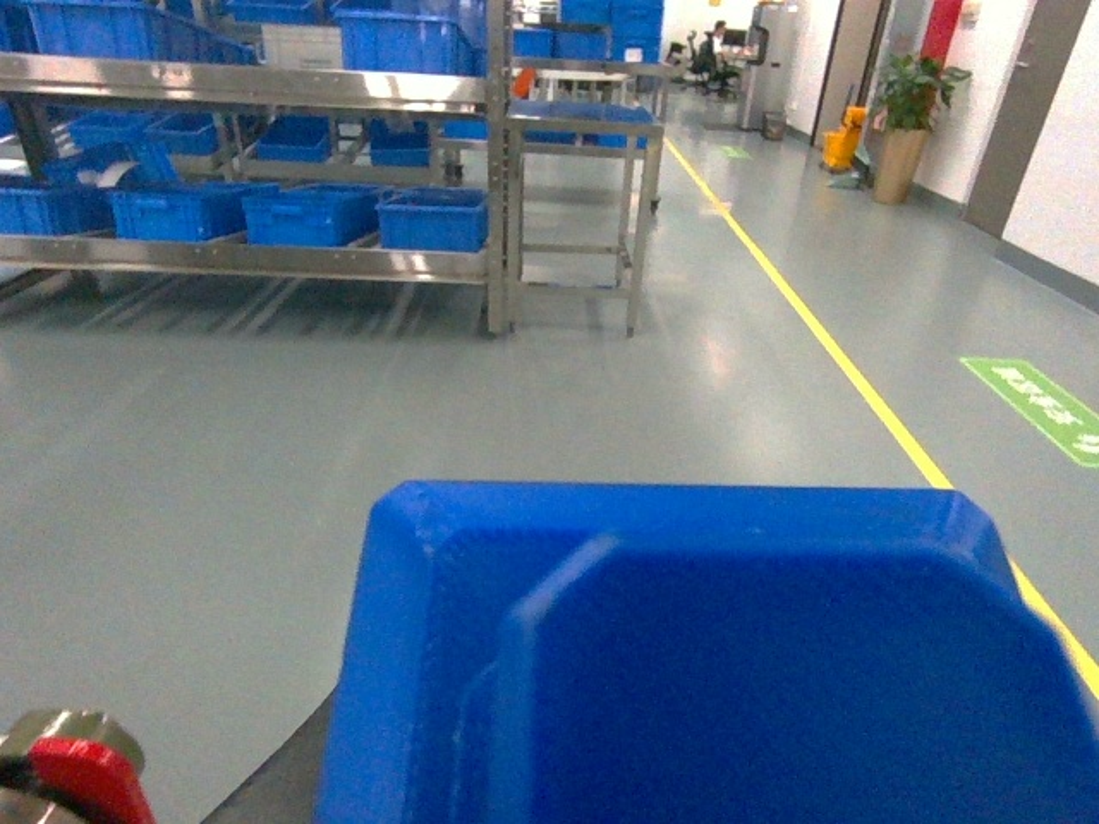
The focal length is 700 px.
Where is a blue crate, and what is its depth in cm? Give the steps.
Location: (421, 218)
Opposite edges: (380, 219), (486, 219)
Size in the image = 486 - 380 = 106 px
Physical size ~ 35.7 cm
Distance from the camera = focal length * physical size / size in the image = 700 * 35.7 / 106 = 235.8 cm
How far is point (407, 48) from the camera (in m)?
2.039
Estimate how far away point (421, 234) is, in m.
2.345
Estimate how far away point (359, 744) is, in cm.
6.7
